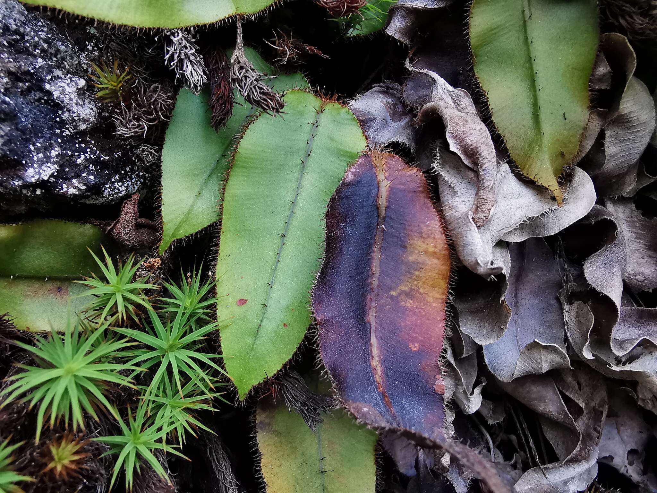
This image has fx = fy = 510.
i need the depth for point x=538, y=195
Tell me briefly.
Measured from the camera, point x=538, y=195 is 9.0 cm away.

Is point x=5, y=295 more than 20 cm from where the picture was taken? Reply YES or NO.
NO

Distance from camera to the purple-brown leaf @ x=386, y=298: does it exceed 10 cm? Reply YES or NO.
NO

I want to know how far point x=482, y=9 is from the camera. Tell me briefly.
Point x=482, y=9 lies at roughly 9.1 cm from the camera.

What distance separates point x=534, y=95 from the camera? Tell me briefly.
The estimated depth of point x=534, y=95 from the camera is 9.0 cm.

